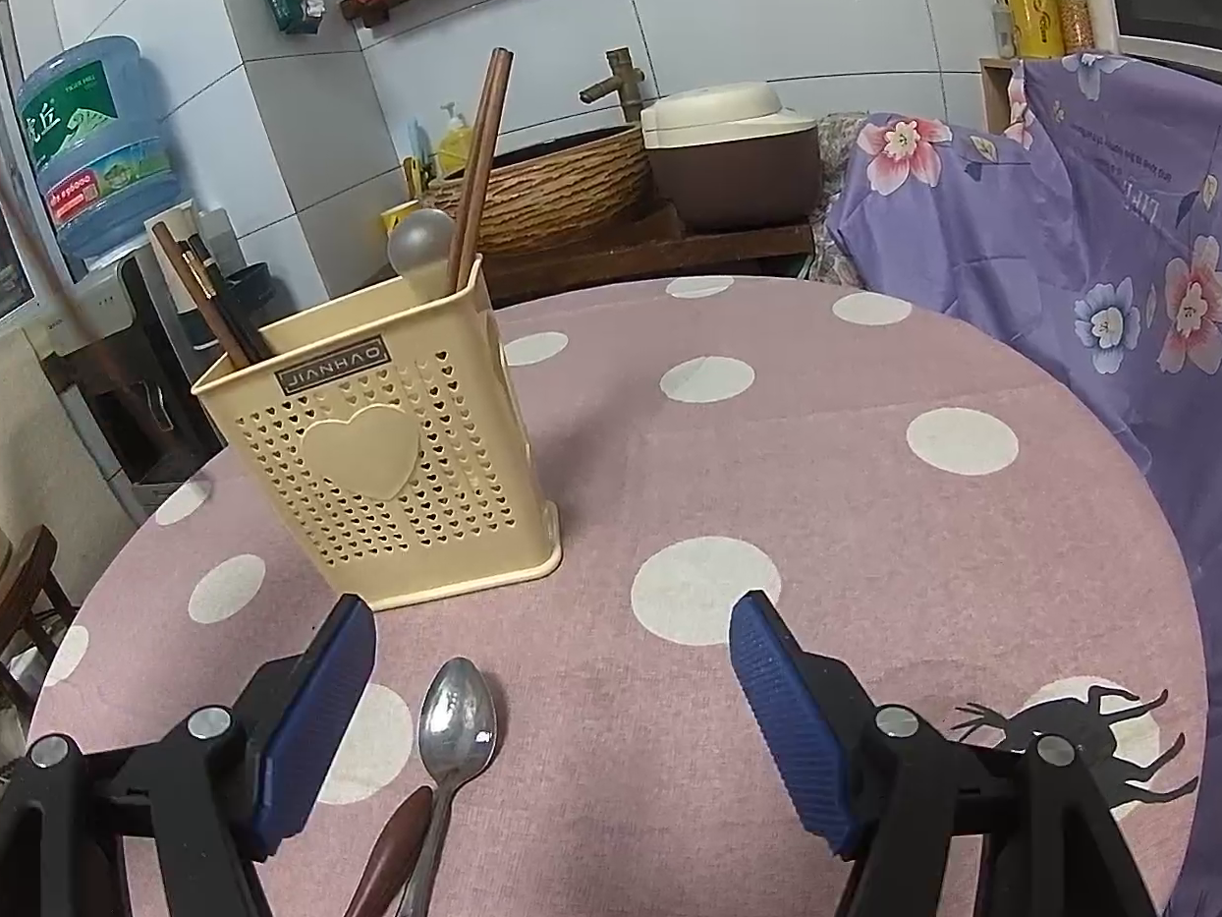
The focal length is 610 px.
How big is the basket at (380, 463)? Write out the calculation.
Actual span ≈ 16.7 cm
Edge pixels: (329, 303), (420, 602)
Apparent span = √((420 - 329)² + (602 - 303)²) = 313 px
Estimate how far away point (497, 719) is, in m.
0.242
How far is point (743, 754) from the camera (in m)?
0.198
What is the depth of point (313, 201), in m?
0.970
